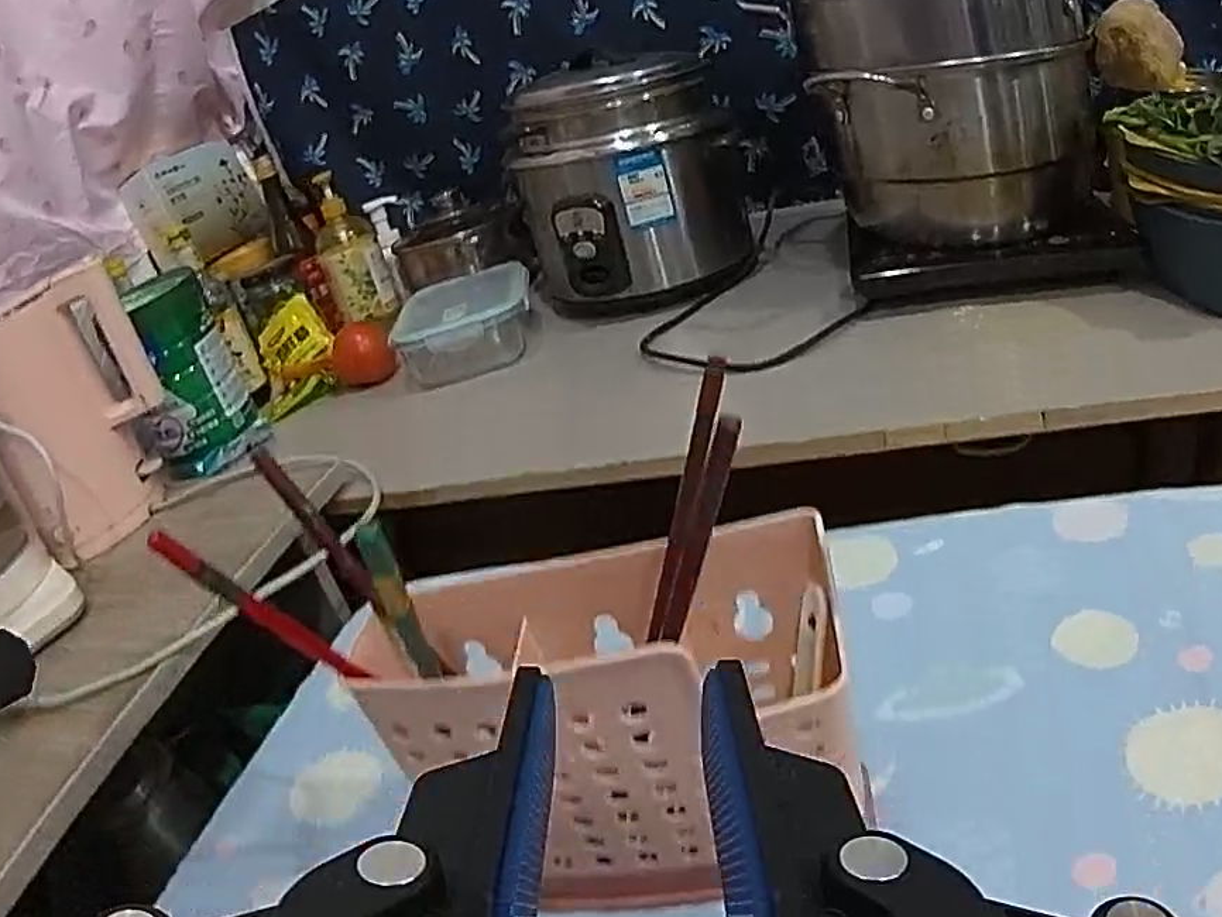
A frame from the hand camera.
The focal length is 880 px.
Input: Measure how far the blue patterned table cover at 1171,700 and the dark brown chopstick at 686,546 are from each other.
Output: ~27.1 centimetres.
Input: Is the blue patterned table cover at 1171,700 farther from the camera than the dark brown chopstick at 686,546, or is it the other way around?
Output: The blue patterned table cover.
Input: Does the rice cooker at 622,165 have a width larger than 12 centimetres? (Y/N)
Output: Y.
